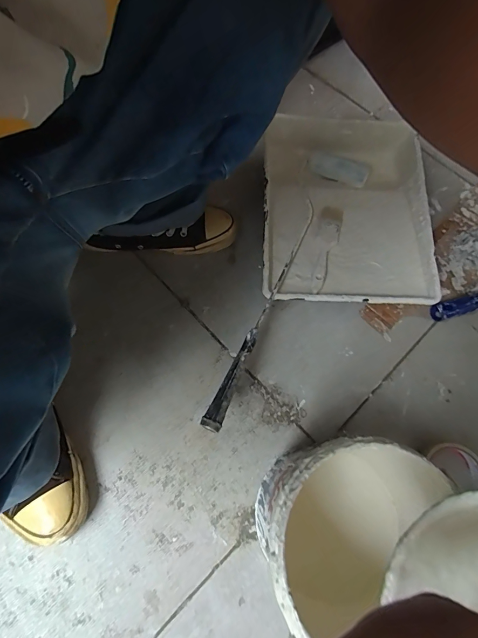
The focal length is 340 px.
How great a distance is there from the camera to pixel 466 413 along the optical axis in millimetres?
508

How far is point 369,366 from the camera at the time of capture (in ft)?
1.740

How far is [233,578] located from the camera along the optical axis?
1.384 ft

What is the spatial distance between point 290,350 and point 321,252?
17.2 cm

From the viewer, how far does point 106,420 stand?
48.4cm

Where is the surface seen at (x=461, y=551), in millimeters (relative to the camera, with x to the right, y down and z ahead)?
(161, 168, 243)

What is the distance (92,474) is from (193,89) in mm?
466

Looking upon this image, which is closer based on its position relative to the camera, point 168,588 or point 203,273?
point 168,588

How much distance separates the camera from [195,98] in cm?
26.3

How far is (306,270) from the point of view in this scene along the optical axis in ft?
1.831

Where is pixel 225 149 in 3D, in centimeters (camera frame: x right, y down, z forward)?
(-1.2, -15.8, 31.3)

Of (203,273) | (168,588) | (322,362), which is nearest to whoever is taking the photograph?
(168,588)

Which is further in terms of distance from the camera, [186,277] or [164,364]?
[186,277]

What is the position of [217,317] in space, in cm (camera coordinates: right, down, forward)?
(-3.5, -0.2, 55.1)

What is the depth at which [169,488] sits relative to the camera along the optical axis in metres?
0.455

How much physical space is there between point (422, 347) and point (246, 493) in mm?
357

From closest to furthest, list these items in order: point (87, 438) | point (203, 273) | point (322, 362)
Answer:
point (87, 438) < point (322, 362) < point (203, 273)

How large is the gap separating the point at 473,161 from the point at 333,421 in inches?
15.27

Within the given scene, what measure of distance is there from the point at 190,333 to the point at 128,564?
0.313 metres

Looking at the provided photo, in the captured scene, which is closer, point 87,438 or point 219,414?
point 219,414

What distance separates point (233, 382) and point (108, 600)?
299 mm

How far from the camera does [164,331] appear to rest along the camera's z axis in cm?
54.1

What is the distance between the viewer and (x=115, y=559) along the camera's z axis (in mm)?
422
